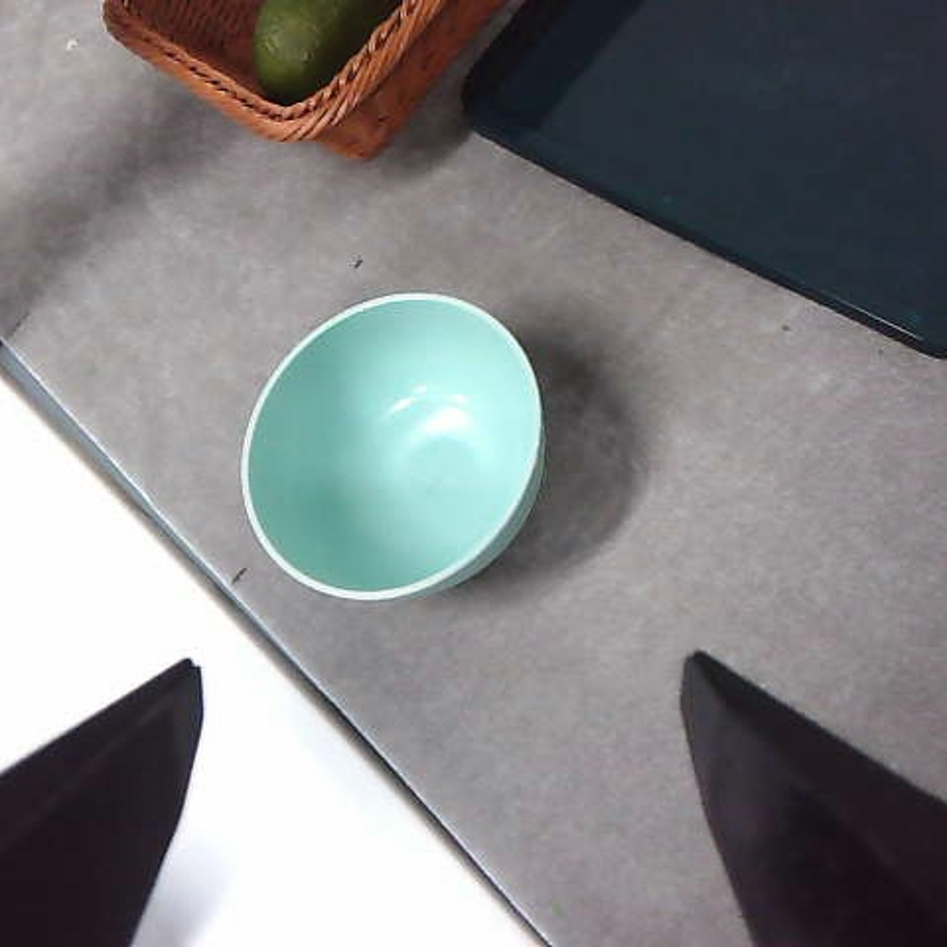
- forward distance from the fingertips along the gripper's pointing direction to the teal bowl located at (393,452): 25.6 centimetres
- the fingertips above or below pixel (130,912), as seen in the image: above
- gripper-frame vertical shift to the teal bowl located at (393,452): down: 5.9 centimetres
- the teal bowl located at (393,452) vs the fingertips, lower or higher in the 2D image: higher
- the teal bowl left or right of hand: left
